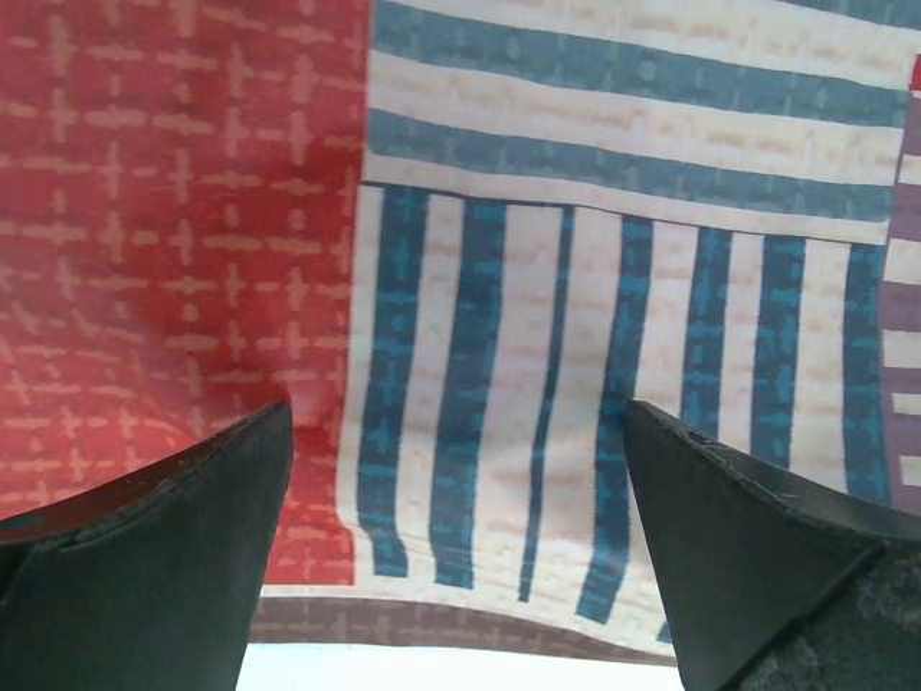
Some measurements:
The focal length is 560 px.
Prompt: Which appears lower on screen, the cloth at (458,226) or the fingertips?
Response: the fingertips

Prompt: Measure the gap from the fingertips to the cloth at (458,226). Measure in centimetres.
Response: 5.0 cm

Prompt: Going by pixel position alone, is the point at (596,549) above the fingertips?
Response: no

